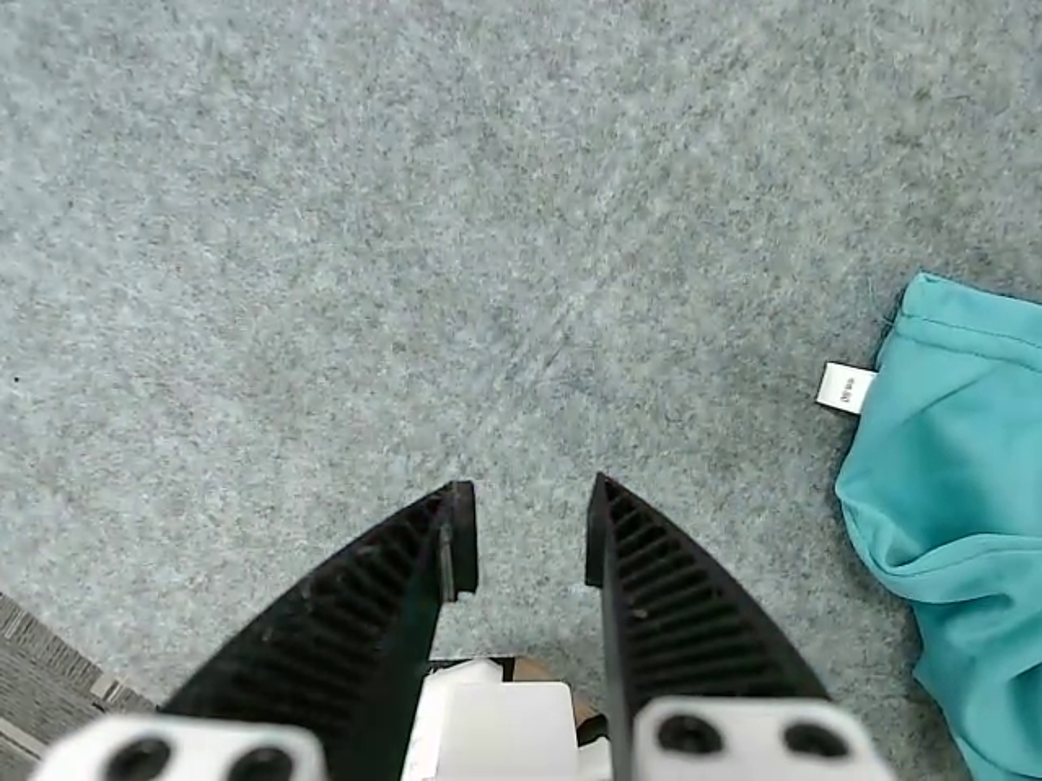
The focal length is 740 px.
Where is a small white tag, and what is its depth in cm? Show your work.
Location: (847, 389)
Edges: (839, 408), (851, 366)
Size in pixels = √((851 - 839)² + (408 - 366)²) = 44 px
Real size ≈ 1.4 cm
Distance from the camera = focal length · real size / size in pixels = 740 · 1.4 / 44 = 23.5 cm
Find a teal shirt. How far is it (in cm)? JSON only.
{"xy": [961, 490], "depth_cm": 22.7}
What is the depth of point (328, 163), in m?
0.232
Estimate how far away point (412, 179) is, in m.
0.233
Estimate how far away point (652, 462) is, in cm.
25.1
